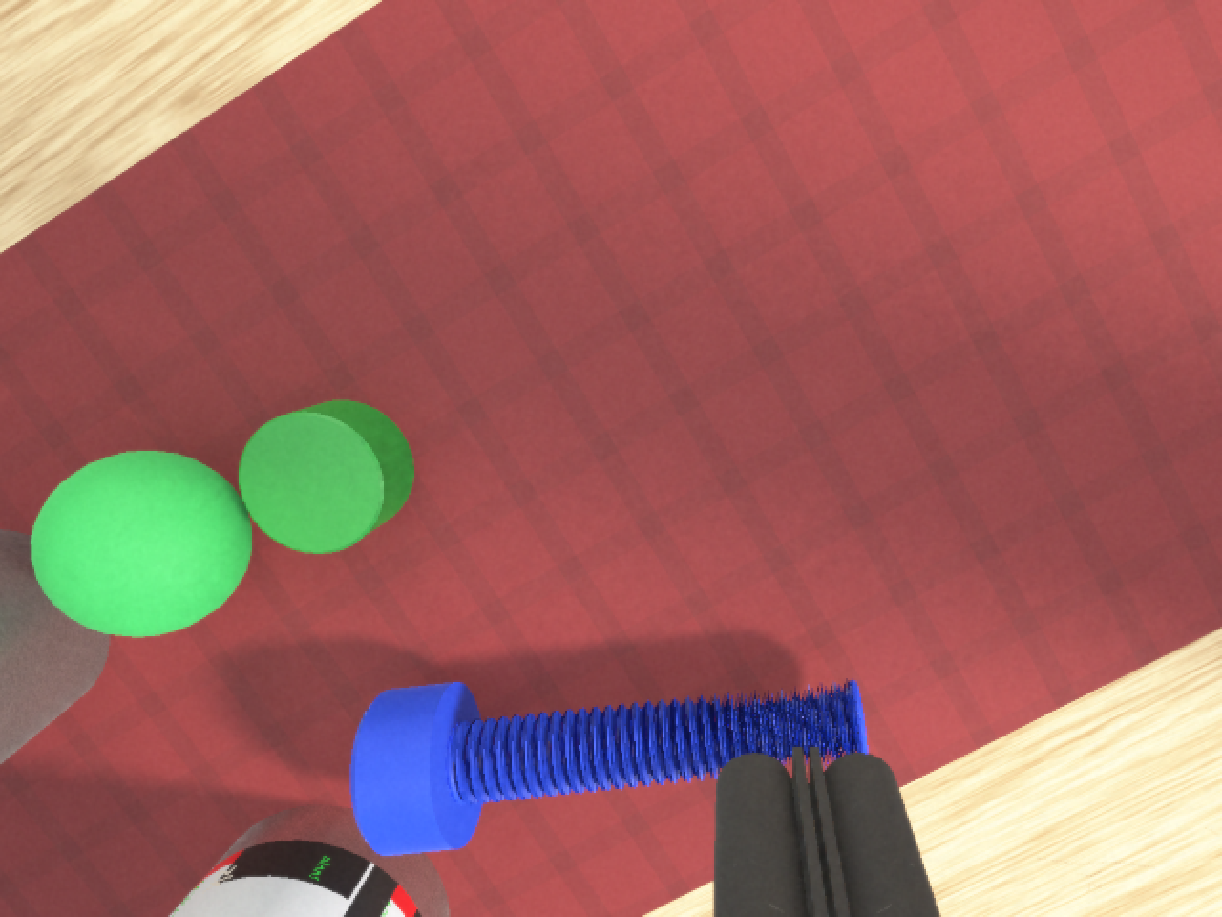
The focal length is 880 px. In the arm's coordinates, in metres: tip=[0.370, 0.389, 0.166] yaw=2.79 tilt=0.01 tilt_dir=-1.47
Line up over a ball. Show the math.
Ball: at (142, 543)
Where the gripper would land: (772, 554)
Error right in the image ≈ -0.131 m
Error up in the image ≈ 0.016 m
Image right, in the arm's axes = (cos(yaw), sin(yaw)) = (cos(2.79), sin(2.79)) = (-0.939, 0.344)
Image up, in the arm's axes = (-sin(yaw), cos(yaw)) = (-0.344, -0.939)
Move = error right · image right + error up · image up = -0.131 · (-0.939, 0.344) + 0.016 · (-0.344, -0.939) = (0.118, -0.060) m
Goal = tip + move = (0.370, 0.389) + (0.118, -0.060) = (0.488, 0.329) m
Length of the move = √(0.118² + (-0.060)²) = 0.132 m
Already lined up (within 0.02 m)? 0.132 ≥ 0.02, so no
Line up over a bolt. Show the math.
Bolt: at (464, 765)
Where the gripper would land: (772, 554)
Error right in the image ≈ -0.072 m
Error up in the image ≈ -0.041 m
Image right, in the arm's axes = (cos(yaw), sin(yaw)) = (cos(2.79), sin(2.79)) = (-0.939, 0.344)
Image up, in the arm's axes = (-sin(yaw), cos(yaw)) = (-0.344, -0.939)
Move = error right · image right + error up · image up = -0.072 · (-0.939, 0.344) + (-0.041) · (-0.344, -0.939) = (0.082, 0.014) m
Goal = tip + move = (0.370, 0.389) + (0.082, 0.014) = (0.452, 0.403) m
Length of the move = √(0.082² + 0.014²) = 0.083 m
Already lined up (within 0.02 m)? 0.083 ≥ 0.02, so no
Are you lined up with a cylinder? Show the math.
Cylinder: at (325, 476)
Where the gripper would land: (772, 554)
Error right in the image ≈ -0.101 m
Error up in the image ≈ 0.026 m
Image right, in the arm's axes = (cos(yaw), sin(yaw)) = (cos(2.79), sin(2.79)) = (-0.939, 0.344)
Image up, in the arm's axes = (-sin(yaw), cos(yaw)) = (-0.344, -0.939)
Move = error right · image right + error up · image up = -0.101 · (-0.939, 0.344) + 0.026 · (-0.344, -0.939) = (0.086, -0.059) m
Goal = tip + move = (0.370, 0.389) + (0.086, -0.059) = (0.456, 0.330) m
Length of the move = √(0.086² + (-0.059)²) = 0.104 m
Lined up (within 0.02 m)? 0.104 ≥ 0.02, so no
